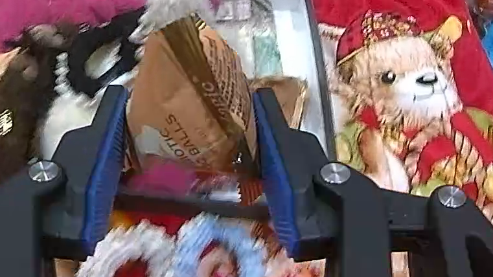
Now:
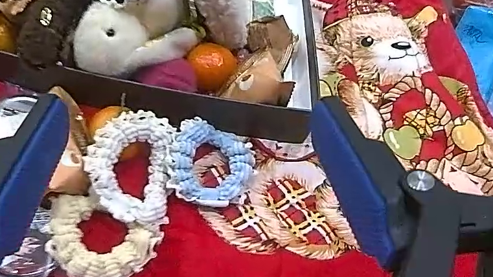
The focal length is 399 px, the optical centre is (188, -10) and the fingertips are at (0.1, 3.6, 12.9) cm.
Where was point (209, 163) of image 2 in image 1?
[216, 260]
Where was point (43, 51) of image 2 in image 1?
[7, 163]
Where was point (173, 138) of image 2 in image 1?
[172, 251]
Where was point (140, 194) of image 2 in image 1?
out of view
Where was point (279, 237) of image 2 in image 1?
out of view
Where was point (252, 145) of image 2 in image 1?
[263, 231]
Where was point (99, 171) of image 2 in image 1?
out of view
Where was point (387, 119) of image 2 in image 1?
[412, 173]
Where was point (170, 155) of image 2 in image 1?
[171, 270]
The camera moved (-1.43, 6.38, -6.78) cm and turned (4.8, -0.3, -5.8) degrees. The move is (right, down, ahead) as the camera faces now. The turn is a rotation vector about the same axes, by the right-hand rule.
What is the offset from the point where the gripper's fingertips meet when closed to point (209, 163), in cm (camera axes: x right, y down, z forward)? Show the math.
In image 1: (216, 260)
Lens distortion: too large to triangulate
Depth ≈ 25.5 cm
Right of the camera ≈ 1.5 cm
Down from the camera ≈ 11.9 cm
Offset = (right, down, depth) − fingertips = (1.5, 11.9, 25.5) − (0.1, 3.6, 12.9) = (1.4, 8.3, 12.6) cm
Between the fingers? no
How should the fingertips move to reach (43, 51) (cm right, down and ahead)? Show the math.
In image 1: (7, 163)
Lens distortion: too large to triangulate
Depth ≈ 25.0 cm
Right of the camera ≈ -9.6 cm
Down from the camera ≈ 4.1 cm
Offset = (right, down, depth) − fingertips = (-9.6, 4.1, 25.0) − (0.1, 3.6, 12.9) = (-9.7, 0.5, 12.1) cm
Between the fingers? no
